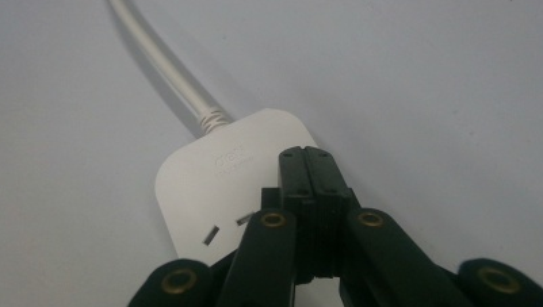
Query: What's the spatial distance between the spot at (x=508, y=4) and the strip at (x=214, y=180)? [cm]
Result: 21.3
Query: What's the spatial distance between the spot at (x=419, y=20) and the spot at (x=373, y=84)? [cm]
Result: 5.8
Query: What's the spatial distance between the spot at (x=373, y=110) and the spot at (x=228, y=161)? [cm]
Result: 8.8
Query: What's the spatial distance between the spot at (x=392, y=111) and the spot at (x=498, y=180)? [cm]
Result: 6.1
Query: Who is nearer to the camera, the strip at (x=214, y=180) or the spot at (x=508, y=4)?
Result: strip at (x=214, y=180)
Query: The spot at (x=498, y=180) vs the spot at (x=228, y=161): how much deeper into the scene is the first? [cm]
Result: 2.4
